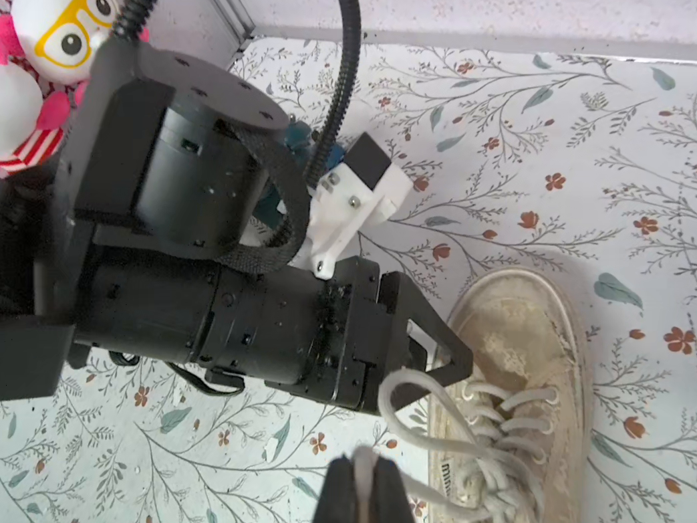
Give me the range from the camera to the white shoelace at pixel (490, 502). [centimeters] 21.1
How far does the camera sit from pixel (171, 263) (centimeters)? 18.0
how far the white shoelace at pixel (490, 502) from pixel (685, 336)
[centimeters] 17.5
Is pixel (33, 148) out past 30 cm from the camera? (yes/no) yes
For pixel (74, 479) and pixel (145, 105), whose distance to the camera is larger? pixel (74, 479)
